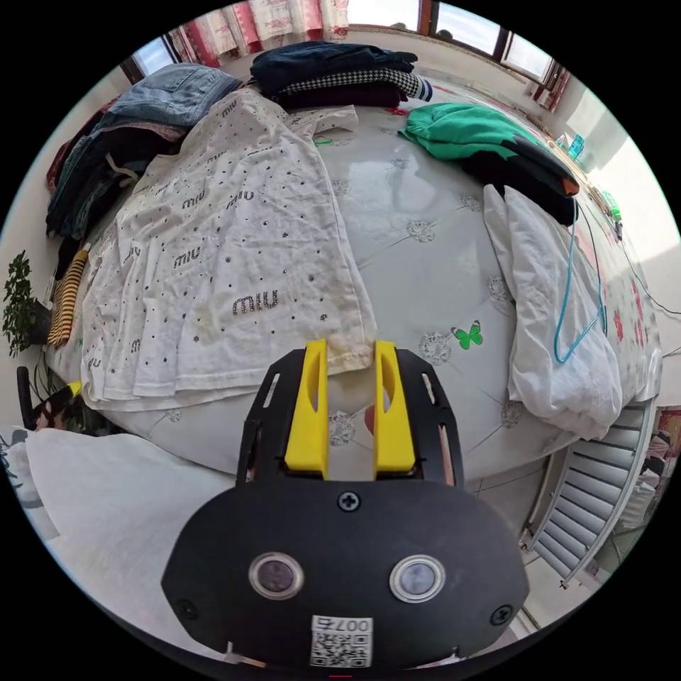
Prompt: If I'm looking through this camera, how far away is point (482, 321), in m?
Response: Approximately 0.173 m

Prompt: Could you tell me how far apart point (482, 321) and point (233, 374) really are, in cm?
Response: Approximately 25.1 cm

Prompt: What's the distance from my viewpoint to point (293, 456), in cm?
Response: Approximately 6.1 cm

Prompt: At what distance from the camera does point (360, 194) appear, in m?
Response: Approximately 0.198 m

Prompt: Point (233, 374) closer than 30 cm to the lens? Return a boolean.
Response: True

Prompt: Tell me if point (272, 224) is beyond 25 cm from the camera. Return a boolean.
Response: False

